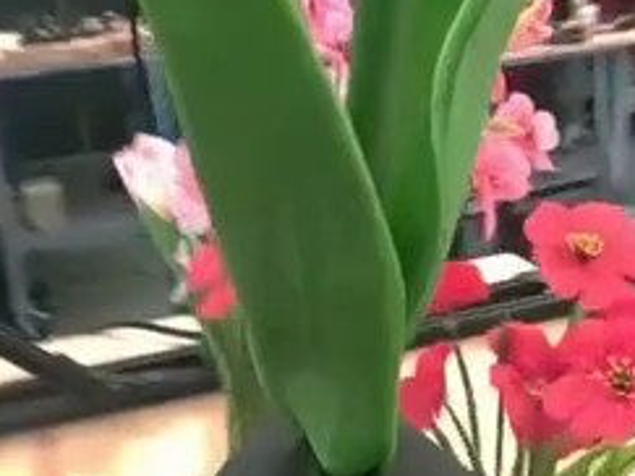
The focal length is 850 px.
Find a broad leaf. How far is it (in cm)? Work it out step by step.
Position in the image: (267, 132)
Edges: (192, 150), (336, 102)
Size in the image = √((336 − 192)² + (150 − 102)²) = 152 px
Physical size ≈ 1.5 cm
Depth = focal length × physical size / size in the image = 850 × 1.5 / 152 = 8.4 cm
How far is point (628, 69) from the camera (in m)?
3.725
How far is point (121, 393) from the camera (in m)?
0.764
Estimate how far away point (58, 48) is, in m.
2.723
